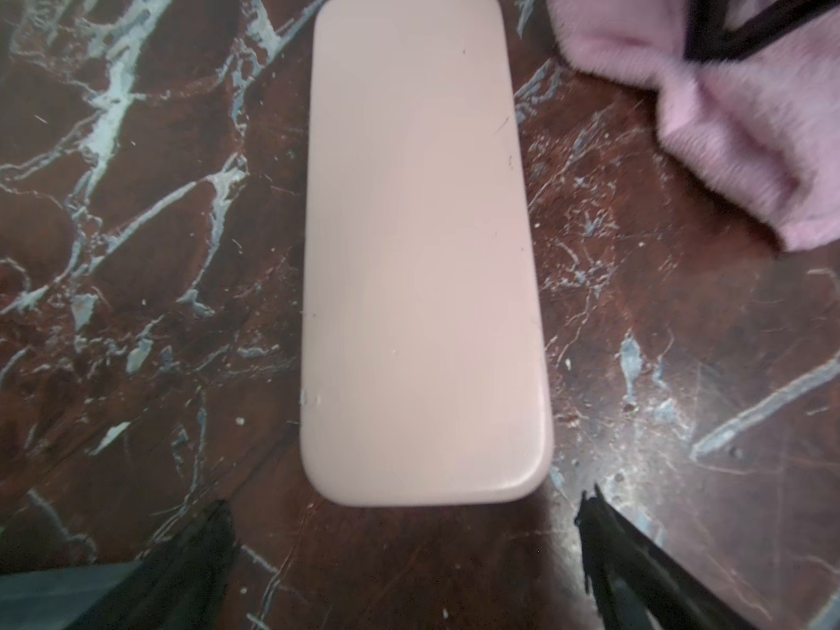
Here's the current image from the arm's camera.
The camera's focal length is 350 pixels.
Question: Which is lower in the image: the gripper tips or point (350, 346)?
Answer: The gripper tips are lower in the image.

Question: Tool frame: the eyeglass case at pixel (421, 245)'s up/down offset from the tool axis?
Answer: A correction of 5.7 cm up.

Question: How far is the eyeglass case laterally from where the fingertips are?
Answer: Approximately 0.4 cm right.

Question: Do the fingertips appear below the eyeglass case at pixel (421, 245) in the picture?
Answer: Yes.

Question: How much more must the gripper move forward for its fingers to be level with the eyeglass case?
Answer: 4.0 cm more.

